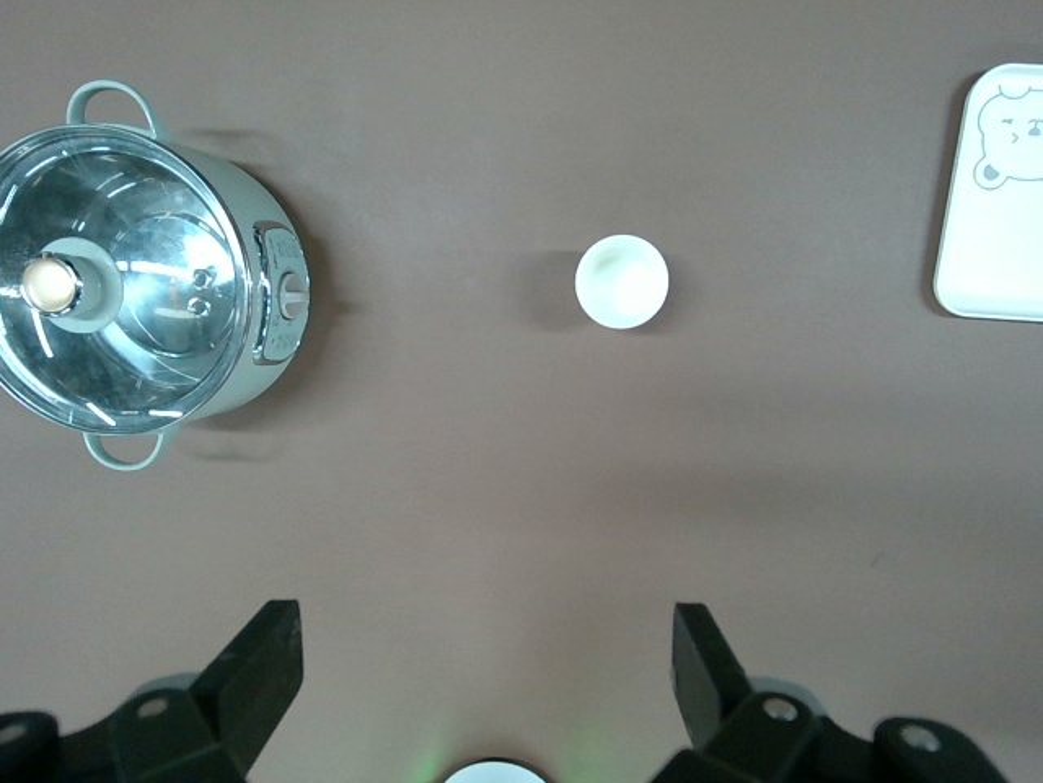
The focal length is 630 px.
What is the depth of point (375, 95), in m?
0.587
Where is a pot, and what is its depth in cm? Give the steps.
Location: (139, 278)
Edge pixels: (30, 409), (221, 158)
Size in pixels = sqrt((221 - 30)^2 + (409 - 158)^2) = 315 px
Actual size: about 25.9 cm
Distance = focal length * actual size / size in pixels = 630 * 25.9 / 315 = 51.8 cm
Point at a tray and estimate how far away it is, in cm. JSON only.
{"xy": [994, 196], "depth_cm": 57.4}
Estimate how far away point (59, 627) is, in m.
0.693
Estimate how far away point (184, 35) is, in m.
0.585
